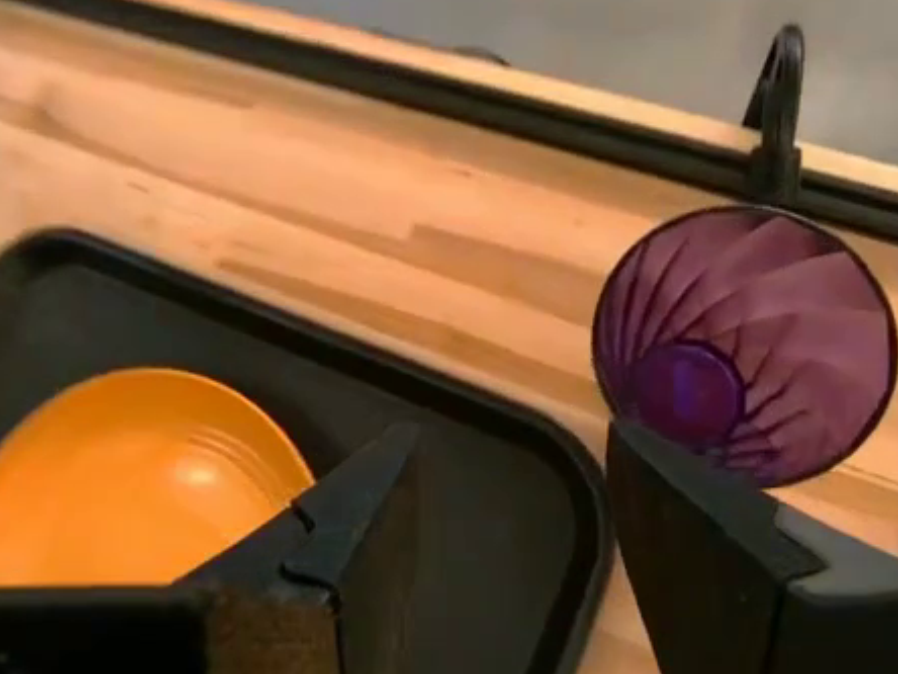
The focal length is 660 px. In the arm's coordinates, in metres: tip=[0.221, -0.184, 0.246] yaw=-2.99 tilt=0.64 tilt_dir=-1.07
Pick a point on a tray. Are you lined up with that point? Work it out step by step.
Tray: at (79, 310)
Spot straight below the gripper: (595, 479)
Offset right in the picture: about -0.339 m
Offset up in the picture: about 0.110 m
Picture right, in the arm's axes = (cos(yaw), sin(yaw)) = (cos(-2.99), sin(-2.99)) = (-0.989, -0.151)
Picture up, in the arm's axes = (-sin(yaw), cos(yaw)) = (0.151, -0.989)
Move = offset right * picture right + offset up * picture up = -0.339 * (-0.989, -0.151) + 0.110 * (0.151, -0.989) = (0.352, -0.058) m
Target = tip + move = (0.221, -0.184) + (0.352, -0.058) = (0.573, -0.242) m
Length of the move = sqrt(0.352^2 + (-0.058)^2) = 0.357 m
Lined up (within 0.02 m)? 0.357 >= 0.02, so no
